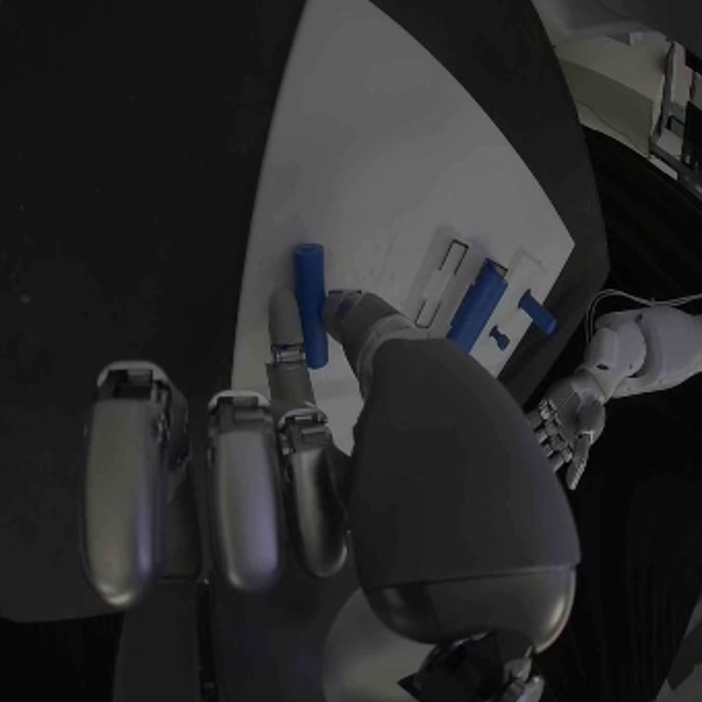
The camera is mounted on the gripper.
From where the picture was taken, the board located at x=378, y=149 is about 123 mm away.
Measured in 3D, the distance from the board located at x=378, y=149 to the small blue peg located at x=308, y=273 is 60 mm.
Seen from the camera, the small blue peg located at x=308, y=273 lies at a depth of 129 mm.
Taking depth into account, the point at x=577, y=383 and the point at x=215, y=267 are 471 mm apart.
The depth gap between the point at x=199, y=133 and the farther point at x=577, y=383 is 257 mm.
